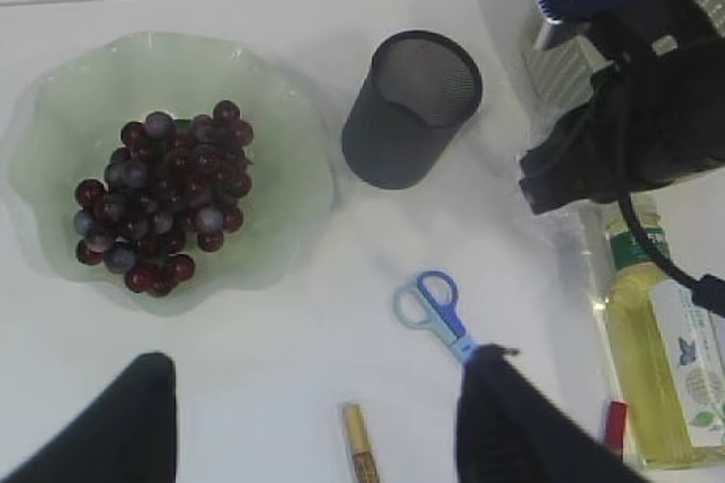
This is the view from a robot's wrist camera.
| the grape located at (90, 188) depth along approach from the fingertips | 356 mm |
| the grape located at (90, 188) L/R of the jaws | left |
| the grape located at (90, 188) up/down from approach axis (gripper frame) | 95 mm down |
